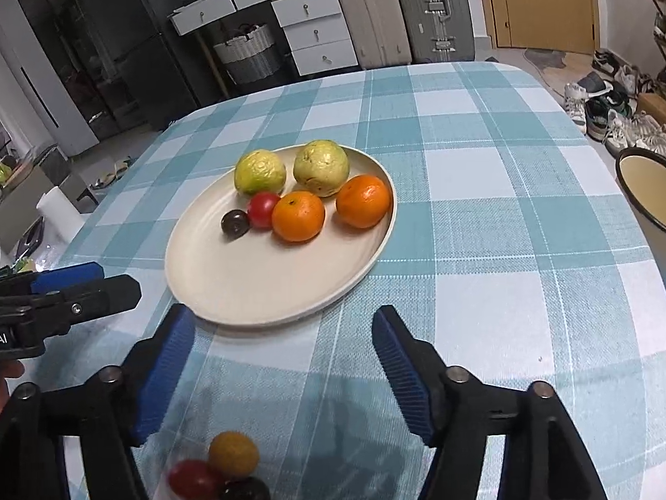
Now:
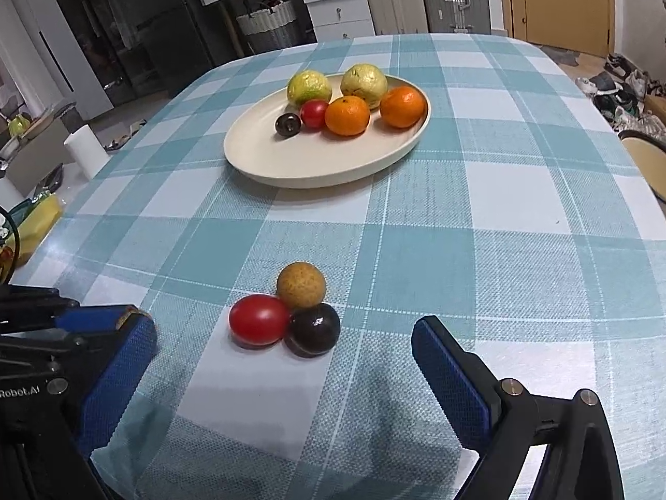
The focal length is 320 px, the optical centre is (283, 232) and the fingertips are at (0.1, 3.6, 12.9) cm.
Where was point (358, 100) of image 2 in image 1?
[309, 198]
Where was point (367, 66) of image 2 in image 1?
[322, 145]
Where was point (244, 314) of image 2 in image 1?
[181, 479]
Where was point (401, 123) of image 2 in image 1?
[362, 224]
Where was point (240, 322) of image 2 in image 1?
[178, 485]
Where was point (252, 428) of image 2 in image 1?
out of view
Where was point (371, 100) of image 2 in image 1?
[328, 189]
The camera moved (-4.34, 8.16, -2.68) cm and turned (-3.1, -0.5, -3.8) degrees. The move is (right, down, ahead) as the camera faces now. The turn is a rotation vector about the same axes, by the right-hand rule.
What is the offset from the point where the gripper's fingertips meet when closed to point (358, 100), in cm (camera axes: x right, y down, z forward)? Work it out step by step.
Match in image 1: (309, 198)
Lens distortion: too large to triangulate
Depth by eye ≈ 26.3 cm
Right of the camera ≈ 6.7 cm
Down from the camera ≈ -11.8 cm
From the fingertips = (right, down, depth) - fingertips = (6.7, -11.8, 26.3) - (0.1, 3.6, 12.9) = (6.6, -15.4, 13.4) cm
If I closed now, would that point be between the fingertips? no
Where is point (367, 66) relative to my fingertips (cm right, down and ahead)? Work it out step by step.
Match in image 1: (322, 145)
Lens distortion: too large to triangulate
Depth by eye ≈ 27.8 cm
Right of the camera ≈ 8.3 cm
Down from the camera ≈ -16.4 cm
From the fingertips = (right, down, depth) - fingertips = (8.3, -16.4, 27.8) - (0.1, 3.6, 12.9) = (8.2, -20.0, 14.9) cm
If I closed now, would that point be between the fingertips? no
